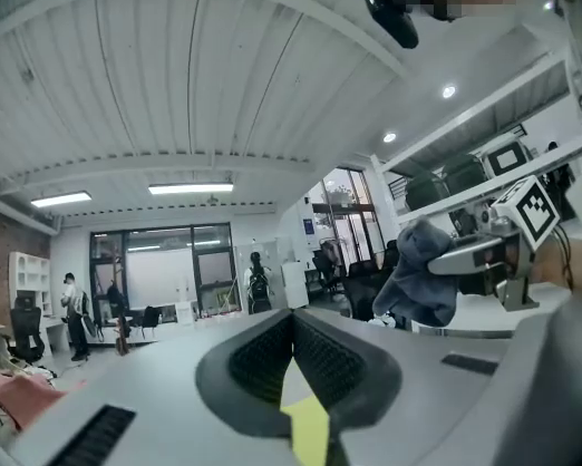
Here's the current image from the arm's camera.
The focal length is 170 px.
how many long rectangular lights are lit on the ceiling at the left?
there are two.

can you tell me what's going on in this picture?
it's a wide fisheye view over a gripper's dark jaws into a bright white workshop or office, with another gripper holding a bluish-grey cloth on the right and a couple of people standing in the background.

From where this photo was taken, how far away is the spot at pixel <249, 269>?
2.87 m

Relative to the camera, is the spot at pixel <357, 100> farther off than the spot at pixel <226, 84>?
Yes

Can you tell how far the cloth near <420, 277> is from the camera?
0.20 m

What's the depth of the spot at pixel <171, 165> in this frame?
1.79 m

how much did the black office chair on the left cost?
there's no way to tell its price from the photo.

